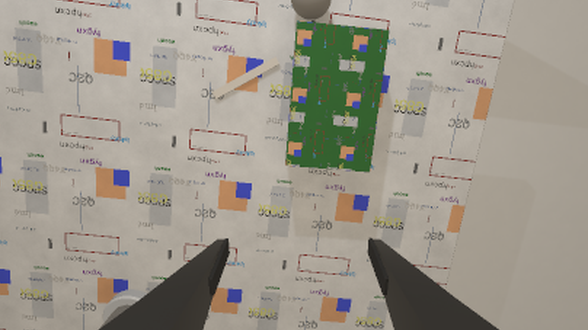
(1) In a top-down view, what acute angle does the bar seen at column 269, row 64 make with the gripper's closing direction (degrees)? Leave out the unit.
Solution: 28
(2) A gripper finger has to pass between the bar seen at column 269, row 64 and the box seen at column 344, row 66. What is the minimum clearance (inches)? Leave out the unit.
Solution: 0.8
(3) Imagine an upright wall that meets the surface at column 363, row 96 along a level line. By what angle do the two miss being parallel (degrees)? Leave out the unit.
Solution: 90
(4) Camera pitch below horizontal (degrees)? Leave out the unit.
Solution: 77
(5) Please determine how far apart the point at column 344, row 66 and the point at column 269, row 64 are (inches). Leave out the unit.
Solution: 4.8
